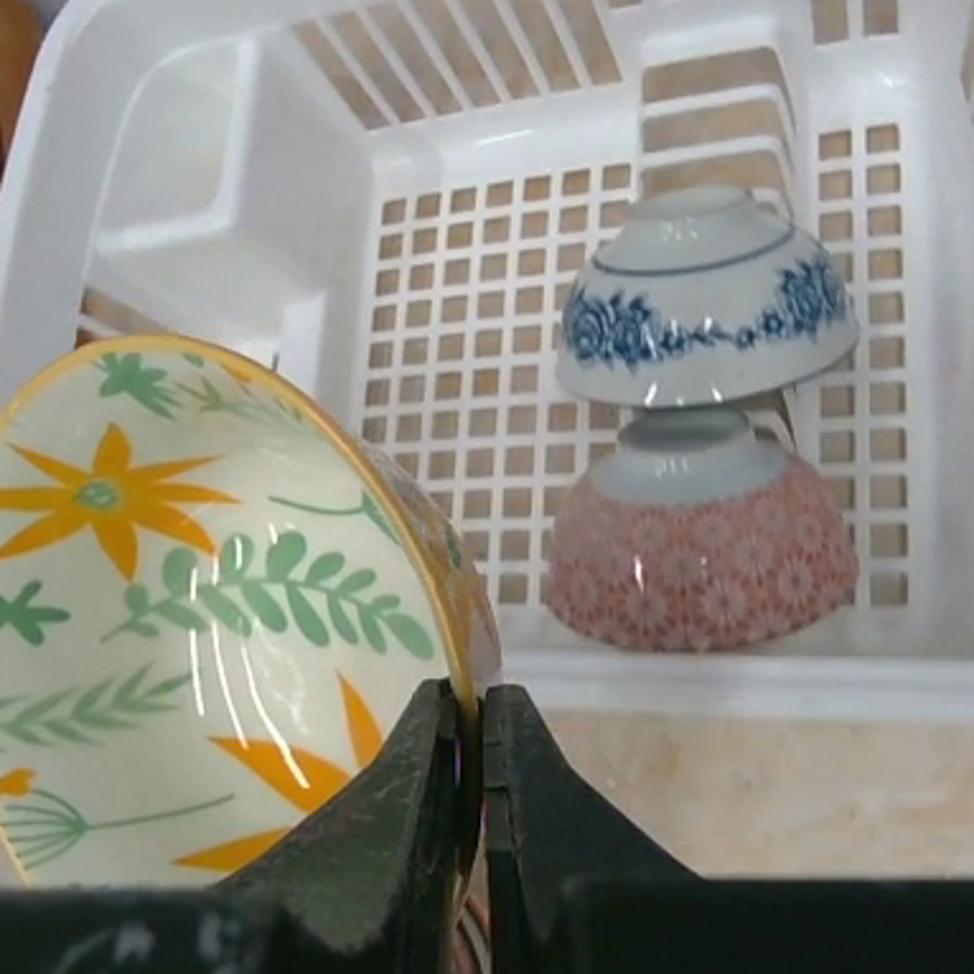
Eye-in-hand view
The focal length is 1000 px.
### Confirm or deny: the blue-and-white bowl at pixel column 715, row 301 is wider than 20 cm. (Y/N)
N.

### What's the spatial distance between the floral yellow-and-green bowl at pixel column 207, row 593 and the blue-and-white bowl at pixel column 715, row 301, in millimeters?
213 mm.

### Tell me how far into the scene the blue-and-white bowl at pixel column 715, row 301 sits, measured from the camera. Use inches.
13.4 in.

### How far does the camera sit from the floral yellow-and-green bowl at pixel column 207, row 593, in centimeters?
20.4 cm.

